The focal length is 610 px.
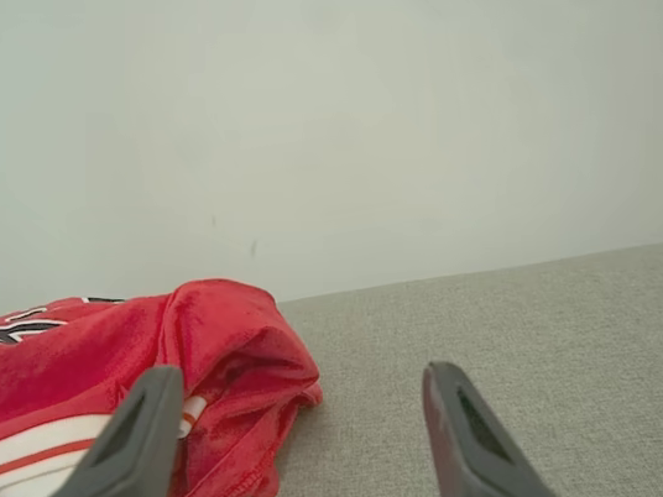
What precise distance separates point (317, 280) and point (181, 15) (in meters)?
0.271

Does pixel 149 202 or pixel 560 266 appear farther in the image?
pixel 149 202

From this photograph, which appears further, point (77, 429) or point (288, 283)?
point (288, 283)

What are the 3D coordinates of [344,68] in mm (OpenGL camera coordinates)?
(11, 159, -588)

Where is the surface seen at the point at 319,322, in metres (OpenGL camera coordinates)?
(-0.008, -0.050, -0.416)

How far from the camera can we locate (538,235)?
61.6 cm

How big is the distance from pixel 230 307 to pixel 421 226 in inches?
15.92

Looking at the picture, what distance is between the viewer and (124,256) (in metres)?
0.648

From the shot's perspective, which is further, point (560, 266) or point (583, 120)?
point (583, 120)

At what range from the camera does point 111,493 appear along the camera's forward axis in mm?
76

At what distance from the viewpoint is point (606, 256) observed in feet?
1.486

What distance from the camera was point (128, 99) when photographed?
0.605 m

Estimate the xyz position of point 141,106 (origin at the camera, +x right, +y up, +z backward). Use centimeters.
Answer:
(-18.0, 13.1, -60.6)

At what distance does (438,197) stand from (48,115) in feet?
1.263

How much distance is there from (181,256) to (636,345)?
0.459 m

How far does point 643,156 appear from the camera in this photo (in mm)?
591

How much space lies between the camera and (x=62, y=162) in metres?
0.624

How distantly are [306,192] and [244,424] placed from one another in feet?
1.291

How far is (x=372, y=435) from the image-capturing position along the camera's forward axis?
27.9cm

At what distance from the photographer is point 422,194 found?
61.3 centimetres

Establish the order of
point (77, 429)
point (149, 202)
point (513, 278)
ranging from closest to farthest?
1. point (77, 429)
2. point (513, 278)
3. point (149, 202)

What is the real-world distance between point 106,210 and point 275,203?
6.84 inches

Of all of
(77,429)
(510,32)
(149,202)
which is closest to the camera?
(77,429)
